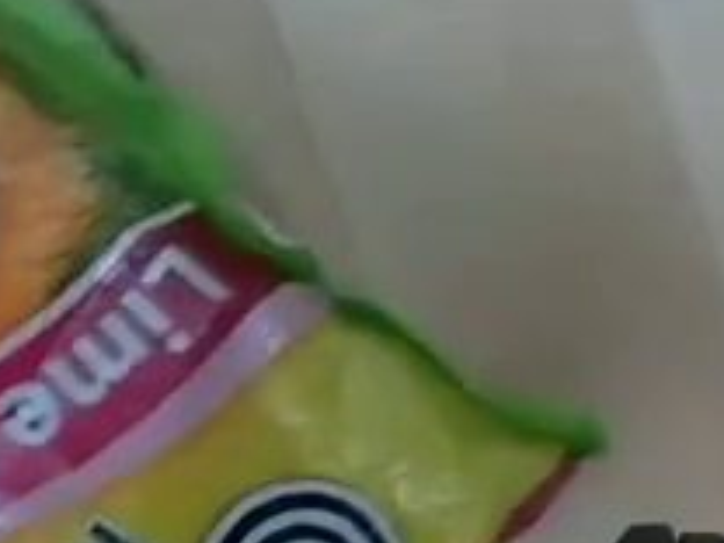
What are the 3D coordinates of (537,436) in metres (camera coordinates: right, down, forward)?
(0.020, 0.019, 0.125)

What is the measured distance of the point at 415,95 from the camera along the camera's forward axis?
144mm

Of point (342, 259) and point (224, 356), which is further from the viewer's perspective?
point (342, 259)

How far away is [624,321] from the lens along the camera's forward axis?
5.38 inches

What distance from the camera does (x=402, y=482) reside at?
127mm

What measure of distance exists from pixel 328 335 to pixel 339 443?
0.039 feet

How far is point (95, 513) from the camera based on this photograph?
12.7 cm

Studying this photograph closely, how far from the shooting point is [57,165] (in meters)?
0.136

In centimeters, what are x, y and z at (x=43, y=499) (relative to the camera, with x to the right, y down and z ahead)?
(-3.3, 2.5, 12.7)

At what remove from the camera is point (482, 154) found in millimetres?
142

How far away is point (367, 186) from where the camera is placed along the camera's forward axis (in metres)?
0.148

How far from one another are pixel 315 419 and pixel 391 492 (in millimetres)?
12

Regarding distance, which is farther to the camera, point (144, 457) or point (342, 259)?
point (342, 259)

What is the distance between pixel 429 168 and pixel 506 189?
0.034ft

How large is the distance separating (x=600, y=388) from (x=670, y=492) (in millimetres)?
16

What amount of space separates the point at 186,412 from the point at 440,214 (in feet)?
0.133

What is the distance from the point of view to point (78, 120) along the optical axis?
13.9 centimetres

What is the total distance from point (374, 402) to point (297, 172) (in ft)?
0.124

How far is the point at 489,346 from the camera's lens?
0.144 m

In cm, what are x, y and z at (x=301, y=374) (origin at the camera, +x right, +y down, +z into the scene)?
(-0.6, 1.2, 12.7)

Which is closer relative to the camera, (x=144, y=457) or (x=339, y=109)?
(x=144, y=457)
